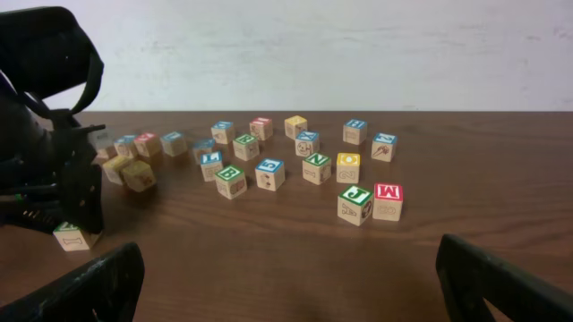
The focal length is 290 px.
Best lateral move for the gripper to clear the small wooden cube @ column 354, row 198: left.
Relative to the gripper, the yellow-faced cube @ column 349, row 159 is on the right.
